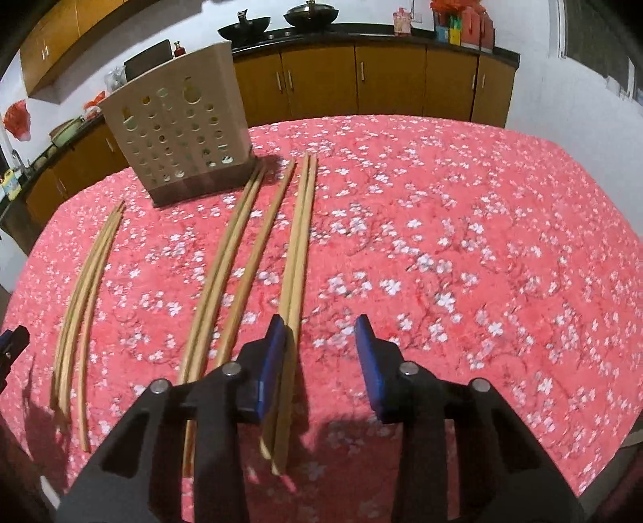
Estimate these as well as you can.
(1) Work out how much farther the spot at pixel <443, 182> lies from the camera than the spot at pixel <281, 439> does. Round it.
Solution: About 0.11 m.
(2) Of the spot at pixel <333, 327> and the spot at pixel <345, 467>, which has the smaller depth?
Solution: The spot at pixel <345, 467>.
(3) Estimate, in the real 3D scene, the distance from the spot at pixel <345, 467> to the spot at pixel <363, 453>. Round it.
Solution: About 0.01 m.
(4) How far away does the spot at pixel <390, 217> sit from the point where this was shot? Round it.
Solution: About 0.18 m.
(5) What distance separates the spot at pixel <273, 182> from the camera? Round it.
Solution: About 0.22 m.
(6) Guess how far the spot at pixel <363, 453> is from the lens. Round it.
Solution: About 0.09 m.
(7) Length of the straight line joining the spot at pixel <281, 439> and the spot at pixel <273, 182>? Round it.
Solution: About 0.21 m.
